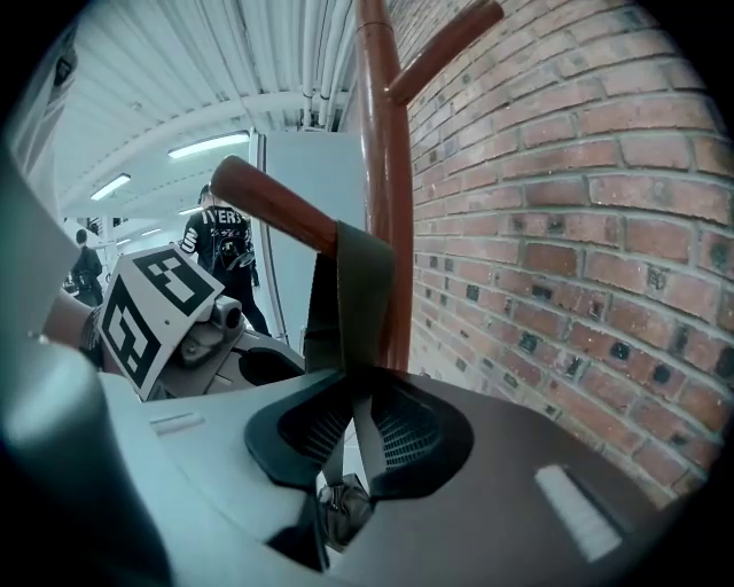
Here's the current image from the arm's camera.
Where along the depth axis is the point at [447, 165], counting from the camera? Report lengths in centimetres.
That's 41cm.
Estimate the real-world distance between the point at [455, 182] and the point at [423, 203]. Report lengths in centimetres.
17cm
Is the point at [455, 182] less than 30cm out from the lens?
No
